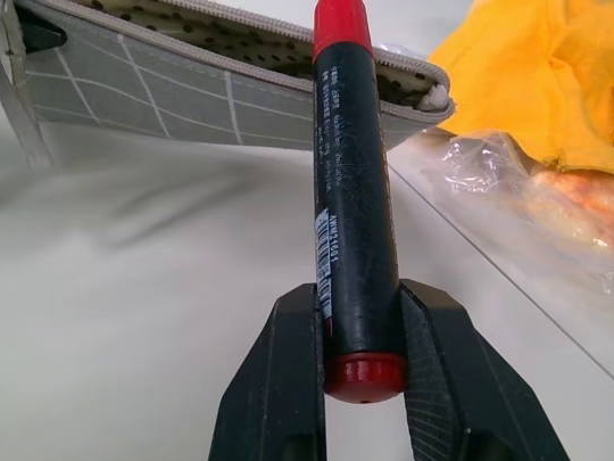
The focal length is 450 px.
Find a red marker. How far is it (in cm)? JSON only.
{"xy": [354, 224], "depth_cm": 9.8}
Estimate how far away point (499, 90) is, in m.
0.32
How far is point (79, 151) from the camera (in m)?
0.23
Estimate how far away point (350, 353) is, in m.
0.08
